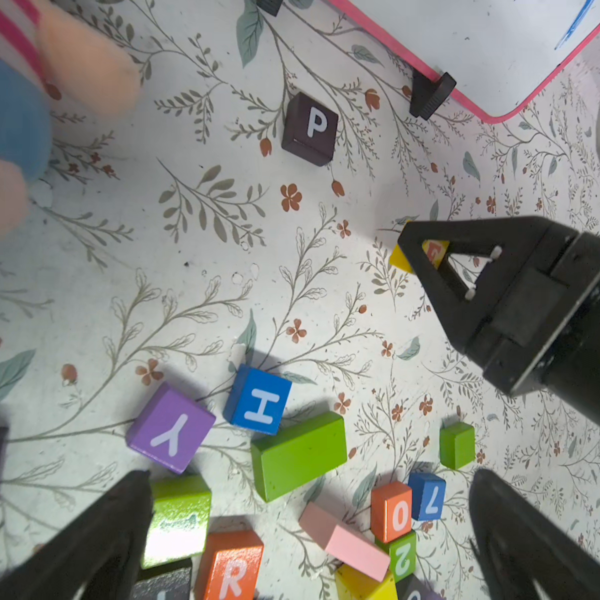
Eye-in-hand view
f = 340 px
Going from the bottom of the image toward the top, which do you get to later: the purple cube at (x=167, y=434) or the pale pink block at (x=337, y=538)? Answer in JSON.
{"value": "the purple cube"}

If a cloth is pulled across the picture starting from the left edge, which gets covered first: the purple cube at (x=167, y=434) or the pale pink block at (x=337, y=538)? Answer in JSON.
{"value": "the purple cube"}

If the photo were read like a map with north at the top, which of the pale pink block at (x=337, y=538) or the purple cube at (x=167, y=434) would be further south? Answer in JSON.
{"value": "the pale pink block"}

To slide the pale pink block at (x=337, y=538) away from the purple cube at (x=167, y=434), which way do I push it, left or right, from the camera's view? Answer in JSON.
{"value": "right"}

